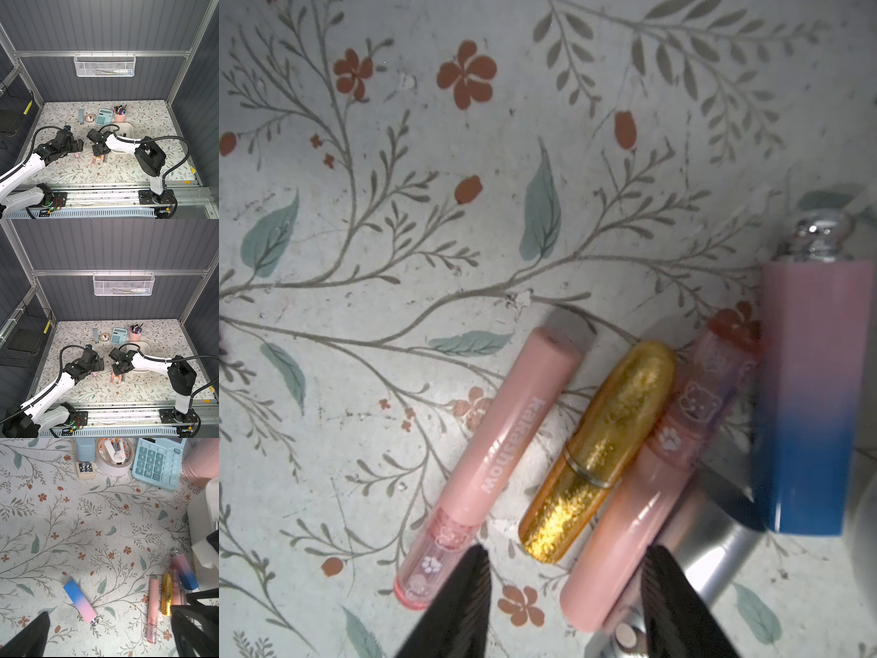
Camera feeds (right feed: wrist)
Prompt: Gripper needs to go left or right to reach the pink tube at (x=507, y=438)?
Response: left

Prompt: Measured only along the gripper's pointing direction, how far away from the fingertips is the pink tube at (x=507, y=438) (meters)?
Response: approx. 0.036 m

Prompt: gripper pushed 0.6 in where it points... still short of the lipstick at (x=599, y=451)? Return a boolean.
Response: true

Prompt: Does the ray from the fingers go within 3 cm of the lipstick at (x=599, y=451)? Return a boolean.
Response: true

